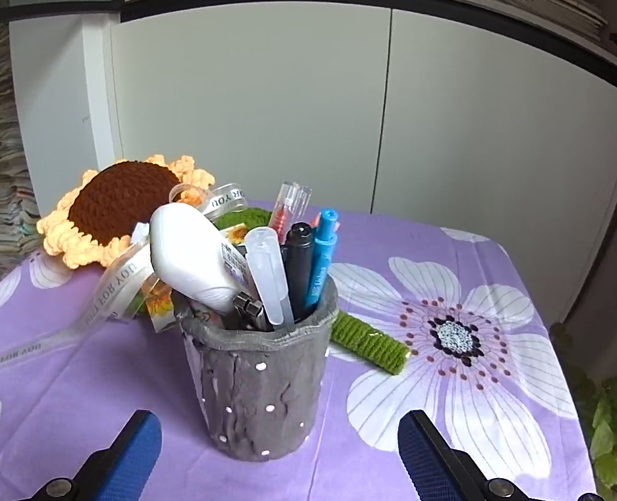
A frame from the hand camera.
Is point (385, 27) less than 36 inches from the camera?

yes

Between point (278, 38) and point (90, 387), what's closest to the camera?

point (90, 387)

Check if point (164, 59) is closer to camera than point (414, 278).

no

